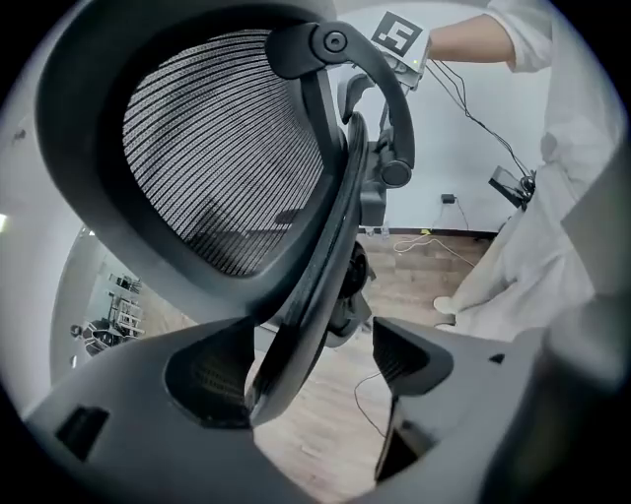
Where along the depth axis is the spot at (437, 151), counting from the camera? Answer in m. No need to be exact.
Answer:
Roughly 0.52 metres.
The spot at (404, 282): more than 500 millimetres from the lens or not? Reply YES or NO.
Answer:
YES
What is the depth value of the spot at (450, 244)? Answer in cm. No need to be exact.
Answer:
The spot at (450, 244) sits about 88 centimetres away.
